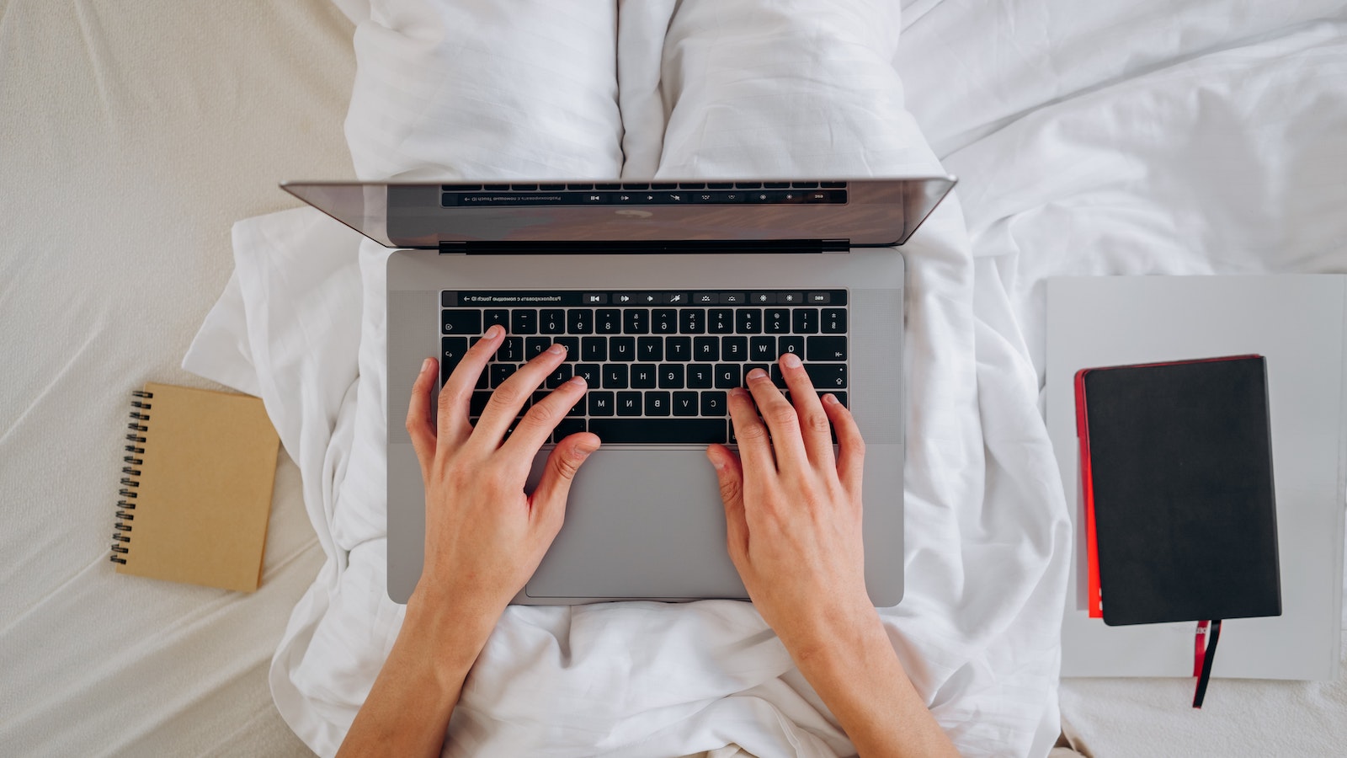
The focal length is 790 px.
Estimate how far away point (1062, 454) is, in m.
0.58
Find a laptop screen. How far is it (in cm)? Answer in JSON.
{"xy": [626, 210], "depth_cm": 44.7}
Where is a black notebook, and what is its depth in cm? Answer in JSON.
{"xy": [1179, 491], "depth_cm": 56.4}
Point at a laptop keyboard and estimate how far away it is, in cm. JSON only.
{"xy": [650, 351], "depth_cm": 51.2}
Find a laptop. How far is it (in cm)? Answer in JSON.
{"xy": [648, 349], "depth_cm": 51.1}
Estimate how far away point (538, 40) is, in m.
0.53
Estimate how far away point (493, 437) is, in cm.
49.9
